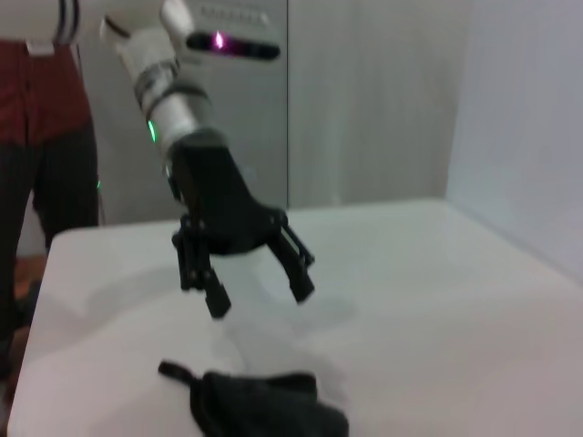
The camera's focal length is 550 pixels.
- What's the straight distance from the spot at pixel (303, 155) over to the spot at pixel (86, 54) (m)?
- 0.77 m
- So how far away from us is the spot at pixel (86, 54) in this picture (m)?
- 1.67 m
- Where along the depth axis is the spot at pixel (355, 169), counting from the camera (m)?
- 1.57 m
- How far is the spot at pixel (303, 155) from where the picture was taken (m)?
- 1.98 m
